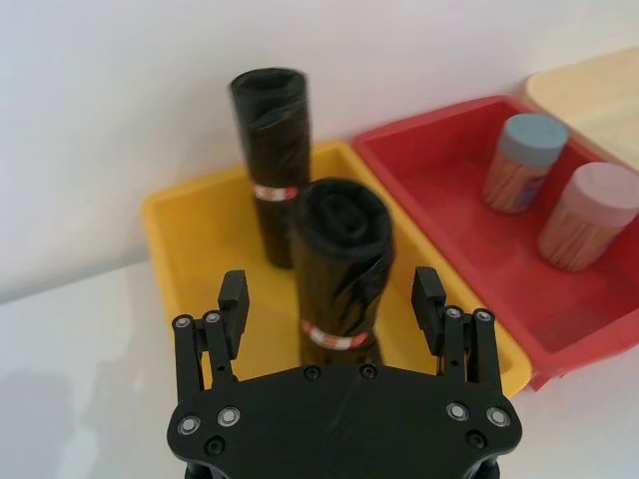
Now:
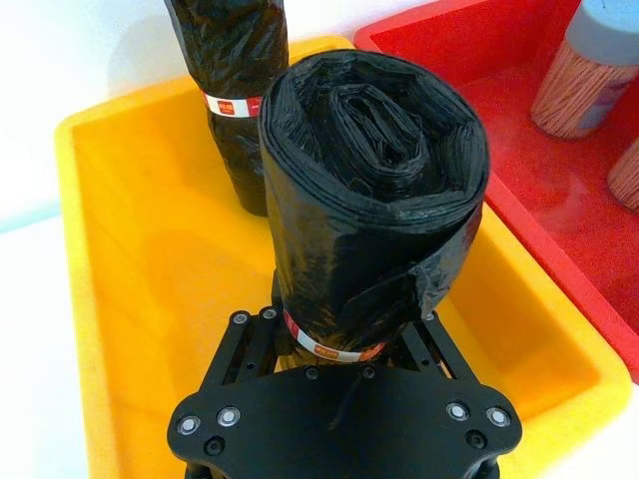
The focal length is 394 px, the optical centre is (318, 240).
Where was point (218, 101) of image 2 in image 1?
[264, 189]
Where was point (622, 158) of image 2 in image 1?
[544, 229]
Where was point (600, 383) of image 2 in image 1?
[511, 369]
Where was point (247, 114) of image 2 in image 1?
[283, 198]
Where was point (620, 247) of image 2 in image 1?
[546, 293]
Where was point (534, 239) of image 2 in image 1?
[473, 282]
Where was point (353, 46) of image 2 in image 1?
[351, 148]
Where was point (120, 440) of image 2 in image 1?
hidden
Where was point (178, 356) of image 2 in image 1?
hidden
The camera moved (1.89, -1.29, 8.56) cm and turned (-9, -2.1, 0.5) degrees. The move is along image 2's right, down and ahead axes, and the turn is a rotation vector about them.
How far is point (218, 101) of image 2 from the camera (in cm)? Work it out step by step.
Match in image 1: (264, 189)
Lens distortion: small
Without the rotation = (264, 189) rotated by (9, 2.1, -0.5) degrees = (276, 125)
Disparity in x = 276 − 218 = 58 px
Pixels from centre = 276 − 318 = -42 px
Depth = (focal length × move right − pixels from centre × move ahead) ÷ disparity = (394 × 1.89 − (-42) × 8.56) ÷ 58 = (744.66 − (-359.52)) ÷ 58 = 1104.18 ÷ 58 = 19.0 cm
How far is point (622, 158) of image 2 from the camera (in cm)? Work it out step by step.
Match in image 1: (544, 229)
Lens distortion: small
Without the rotation = (544, 229) rotated by (9, 2.1, -0.5) degrees = (567, 163)
Disparity in x = 567 − 622 = -55 px
Pixels from centre = 567 − 318 = 249 px
Depth = (focal length × move right − pixels from centre × move ahead) ÷ disparity = (394 × 1.89 − 249 × 8.56) ÷ (-55) = (744.66 − 2131.44) ÷ (-55) = -1386.78 ÷ (-55) = 25.2 cm
